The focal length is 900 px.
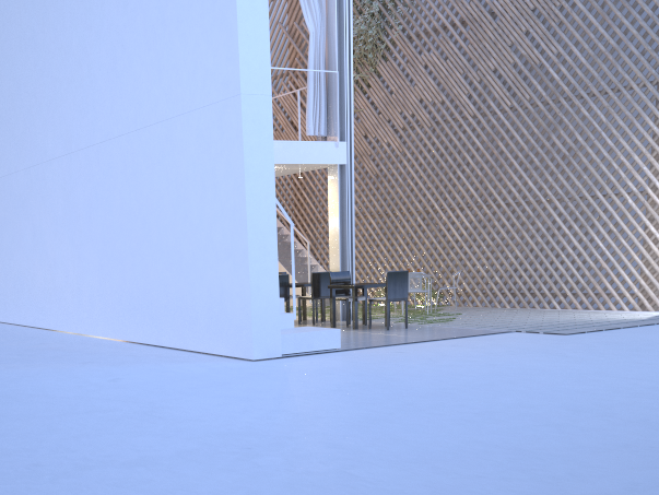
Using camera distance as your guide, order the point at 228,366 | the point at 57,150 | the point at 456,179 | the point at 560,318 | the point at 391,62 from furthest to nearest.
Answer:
the point at 391,62 > the point at 456,179 > the point at 57,150 > the point at 560,318 > the point at 228,366

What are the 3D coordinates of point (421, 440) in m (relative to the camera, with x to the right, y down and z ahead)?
(0.30, 0.60, 2.90)

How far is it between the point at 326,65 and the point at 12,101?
111 inches

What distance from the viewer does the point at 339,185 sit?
8049 millimetres

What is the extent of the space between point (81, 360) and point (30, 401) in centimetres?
172

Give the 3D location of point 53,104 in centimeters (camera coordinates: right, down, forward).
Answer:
(-220, -107, 781)

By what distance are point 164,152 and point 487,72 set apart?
397cm

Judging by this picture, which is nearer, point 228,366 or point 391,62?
point 228,366

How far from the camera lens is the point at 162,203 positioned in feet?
20.4

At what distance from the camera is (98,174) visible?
7110 mm

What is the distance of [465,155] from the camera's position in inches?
367

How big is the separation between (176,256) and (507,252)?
12.6 ft

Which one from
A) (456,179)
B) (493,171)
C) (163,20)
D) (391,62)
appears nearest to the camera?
(163,20)

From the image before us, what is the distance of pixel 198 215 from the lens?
5798 mm

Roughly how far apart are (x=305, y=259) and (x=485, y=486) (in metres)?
8.70

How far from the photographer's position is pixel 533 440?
2.85m

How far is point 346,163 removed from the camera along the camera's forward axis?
8.01 m

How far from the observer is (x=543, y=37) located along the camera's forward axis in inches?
342

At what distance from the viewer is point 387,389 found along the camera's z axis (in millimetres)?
4045

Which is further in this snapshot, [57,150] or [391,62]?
[391,62]

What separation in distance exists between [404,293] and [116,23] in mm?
2624

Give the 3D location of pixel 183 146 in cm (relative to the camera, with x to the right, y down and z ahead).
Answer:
(-89, -57, 592)
